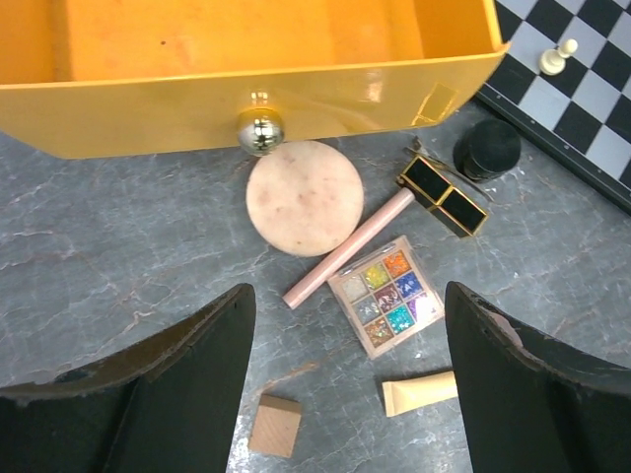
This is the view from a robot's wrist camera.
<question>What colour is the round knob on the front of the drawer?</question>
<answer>Silver</answer>
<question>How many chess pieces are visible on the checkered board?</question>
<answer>One</answer>
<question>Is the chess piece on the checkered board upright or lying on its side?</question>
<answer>Upright</answer>
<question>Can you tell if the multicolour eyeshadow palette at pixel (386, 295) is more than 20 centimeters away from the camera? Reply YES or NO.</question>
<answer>YES</answer>
